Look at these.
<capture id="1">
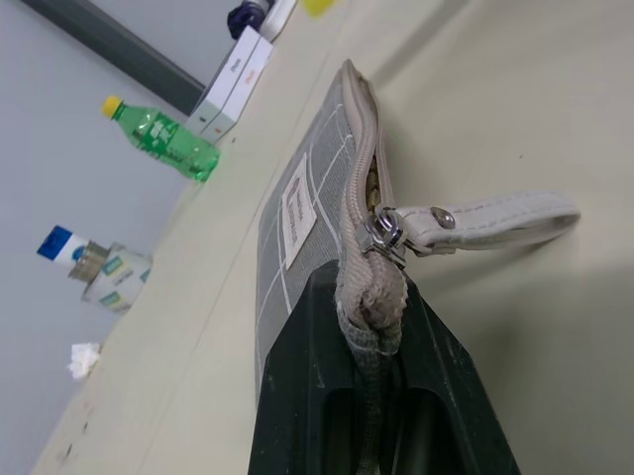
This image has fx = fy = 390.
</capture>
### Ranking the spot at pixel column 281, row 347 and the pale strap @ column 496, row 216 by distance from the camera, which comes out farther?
The pale strap @ column 496, row 216.

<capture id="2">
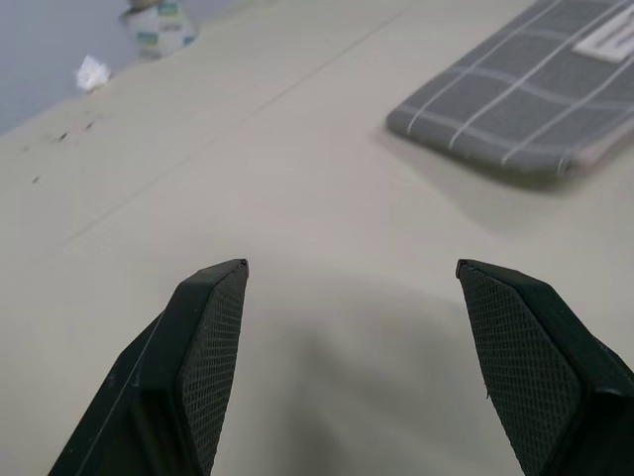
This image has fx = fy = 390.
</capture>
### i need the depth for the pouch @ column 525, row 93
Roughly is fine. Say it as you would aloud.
Two hundred five millimetres.

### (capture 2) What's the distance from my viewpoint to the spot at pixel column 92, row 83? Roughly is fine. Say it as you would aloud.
Five hundred thirty-six millimetres.

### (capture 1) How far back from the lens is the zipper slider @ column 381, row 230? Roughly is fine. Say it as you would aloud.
Seventy-six millimetres.

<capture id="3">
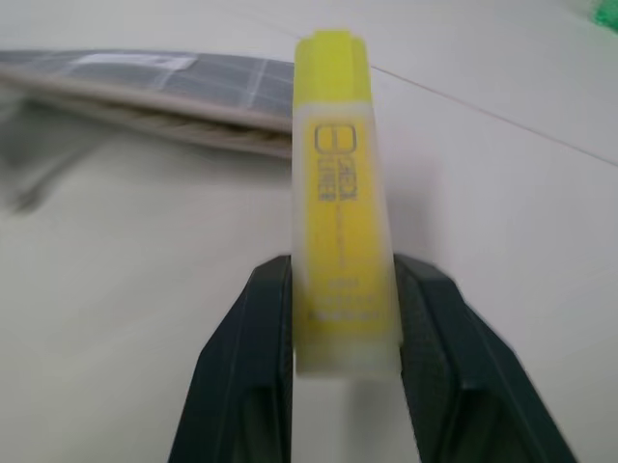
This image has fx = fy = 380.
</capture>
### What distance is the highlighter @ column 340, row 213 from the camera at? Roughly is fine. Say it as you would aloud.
Ninety-four millimetres.

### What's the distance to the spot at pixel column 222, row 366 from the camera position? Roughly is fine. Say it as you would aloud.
Sixty-two millimetres.

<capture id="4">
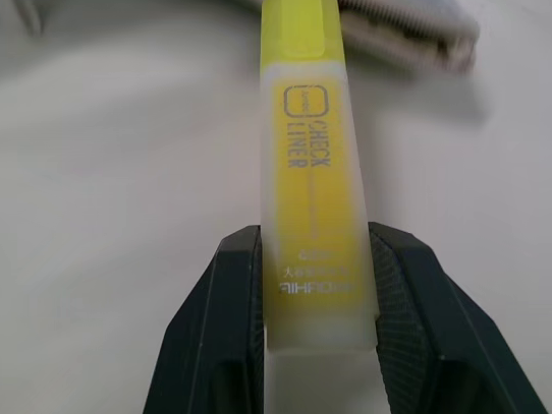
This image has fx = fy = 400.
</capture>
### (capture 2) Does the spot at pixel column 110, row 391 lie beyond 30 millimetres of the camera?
Yep.

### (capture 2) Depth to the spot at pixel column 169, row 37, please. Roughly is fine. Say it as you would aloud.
Five hundred twenty-eight millimetres.

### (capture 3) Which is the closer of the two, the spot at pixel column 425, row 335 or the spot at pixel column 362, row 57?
The spot at pixel column 425, row 335.

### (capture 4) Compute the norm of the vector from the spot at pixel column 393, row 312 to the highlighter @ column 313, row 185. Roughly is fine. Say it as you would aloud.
Thirty-three millimetres.

